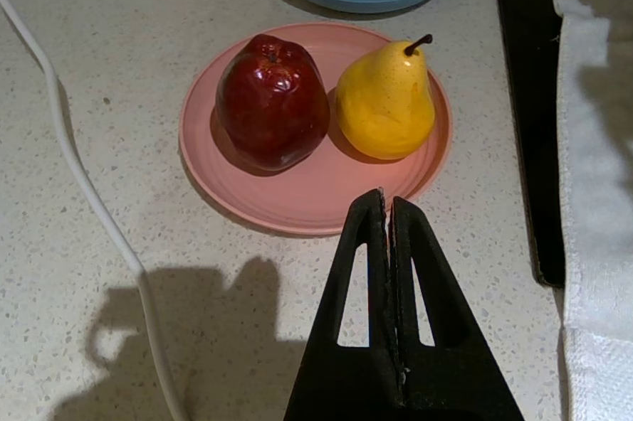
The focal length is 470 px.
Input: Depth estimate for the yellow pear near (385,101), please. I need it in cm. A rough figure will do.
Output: Its depth is about 29 centimetres.
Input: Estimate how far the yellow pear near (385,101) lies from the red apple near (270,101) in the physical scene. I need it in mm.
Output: Looks like 72 millimetres.
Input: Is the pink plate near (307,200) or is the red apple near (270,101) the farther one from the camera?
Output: The pink plate is further.
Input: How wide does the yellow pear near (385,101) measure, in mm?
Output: About 66 millimetres across.
